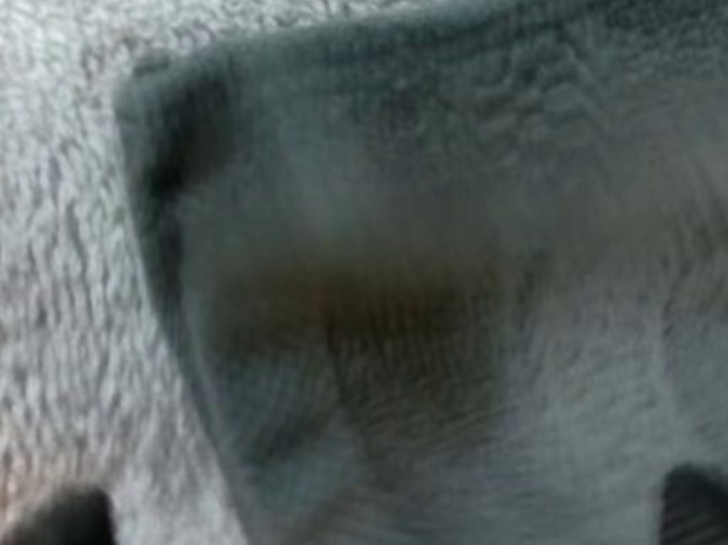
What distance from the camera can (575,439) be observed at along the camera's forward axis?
0.14m

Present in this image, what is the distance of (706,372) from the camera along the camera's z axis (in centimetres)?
17.4

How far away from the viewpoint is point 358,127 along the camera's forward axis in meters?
0.14

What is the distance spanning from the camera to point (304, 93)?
0.445 ft

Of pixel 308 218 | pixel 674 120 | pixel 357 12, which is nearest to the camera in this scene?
pixel 308 218

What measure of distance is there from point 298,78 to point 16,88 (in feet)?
0.12

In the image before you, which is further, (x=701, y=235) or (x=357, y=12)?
(x=701, y=235)

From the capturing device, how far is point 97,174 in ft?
0.41

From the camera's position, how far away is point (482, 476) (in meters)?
0.13

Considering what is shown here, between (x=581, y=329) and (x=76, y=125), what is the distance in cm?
7.9

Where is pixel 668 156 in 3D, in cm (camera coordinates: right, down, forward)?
(4.6, -1.8, 15.9)

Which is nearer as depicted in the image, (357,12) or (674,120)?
(357,12)

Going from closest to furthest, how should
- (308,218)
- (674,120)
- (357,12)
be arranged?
(308,218)
(357,12)
(674,120)

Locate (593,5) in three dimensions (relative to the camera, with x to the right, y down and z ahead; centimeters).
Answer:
(3.3, -3.8, 15.0)

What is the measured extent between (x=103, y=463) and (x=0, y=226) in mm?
34

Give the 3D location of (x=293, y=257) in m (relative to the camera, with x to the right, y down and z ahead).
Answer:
(-0.008, -0.002, 0.115)

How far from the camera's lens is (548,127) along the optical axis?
0.15 meters

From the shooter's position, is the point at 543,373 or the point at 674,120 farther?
the point at 674,120

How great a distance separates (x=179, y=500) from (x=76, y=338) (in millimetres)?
28

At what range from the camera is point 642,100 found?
0.16m

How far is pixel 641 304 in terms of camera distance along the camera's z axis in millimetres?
165

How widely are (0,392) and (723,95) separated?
115 millimetres
